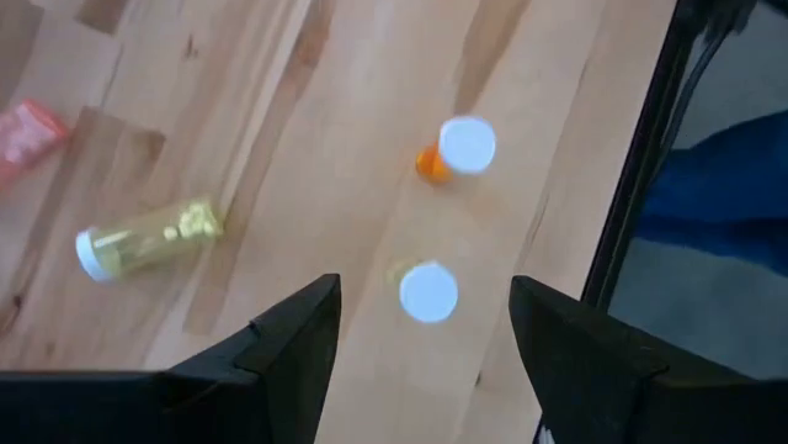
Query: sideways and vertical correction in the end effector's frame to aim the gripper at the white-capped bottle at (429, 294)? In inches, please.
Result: right by 0.2 in and down by 1.5 in
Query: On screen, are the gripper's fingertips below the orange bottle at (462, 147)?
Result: yes
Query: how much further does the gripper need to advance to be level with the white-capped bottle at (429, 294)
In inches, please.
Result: 2.6 in
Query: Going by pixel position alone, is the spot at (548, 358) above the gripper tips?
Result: no
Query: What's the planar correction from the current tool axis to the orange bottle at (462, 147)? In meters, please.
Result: right by 0.020 m and up by 0.026 m
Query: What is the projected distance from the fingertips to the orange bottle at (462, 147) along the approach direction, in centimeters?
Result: 9.2 cm
